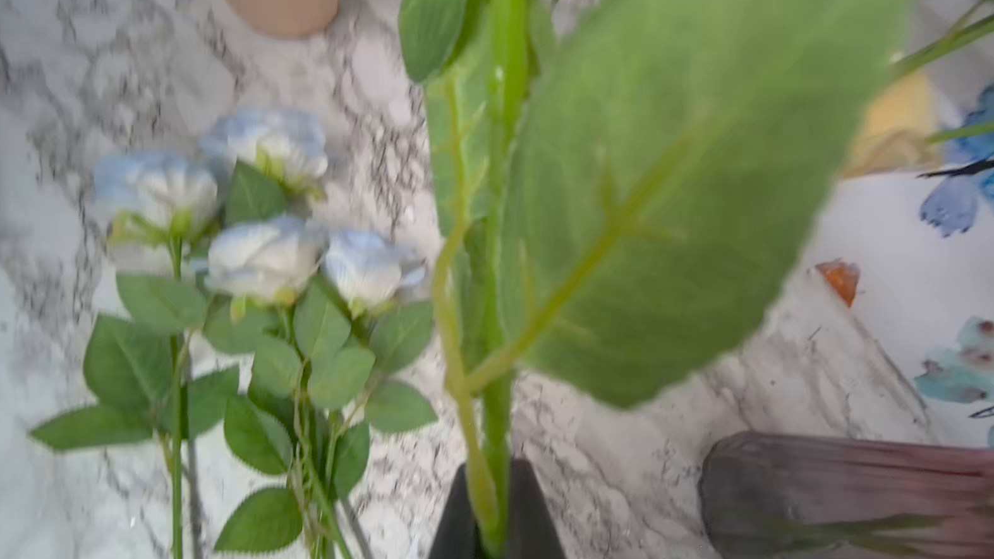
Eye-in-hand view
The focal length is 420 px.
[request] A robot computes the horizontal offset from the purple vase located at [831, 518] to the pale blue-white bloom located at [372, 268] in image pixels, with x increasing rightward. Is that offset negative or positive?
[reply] Negative
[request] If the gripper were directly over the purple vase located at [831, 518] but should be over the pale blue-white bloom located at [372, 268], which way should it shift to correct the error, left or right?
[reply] Left
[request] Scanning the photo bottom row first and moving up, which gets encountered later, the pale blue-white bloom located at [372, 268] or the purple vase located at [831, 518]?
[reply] The pale blue-white bloom
